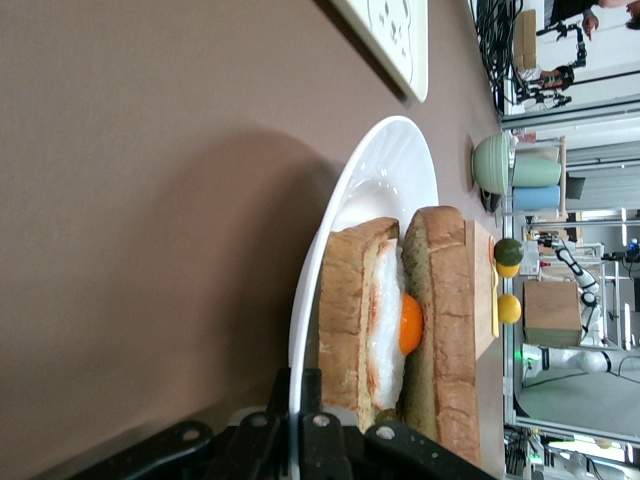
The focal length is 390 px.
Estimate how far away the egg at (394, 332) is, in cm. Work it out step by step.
Actual size ≈ 7.7 cm
Edges: (388, 408), (400, 259)
Size in pixels = sqrt((400 - 388)^2 + (408 - 259)^2) = 149 px
Depth = focal length * actual size / size in pixels = 390 * 7.7 / 149 = 20.2 cm
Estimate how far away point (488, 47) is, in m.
0.95
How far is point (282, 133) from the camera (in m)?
0.20
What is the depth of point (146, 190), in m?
0.13
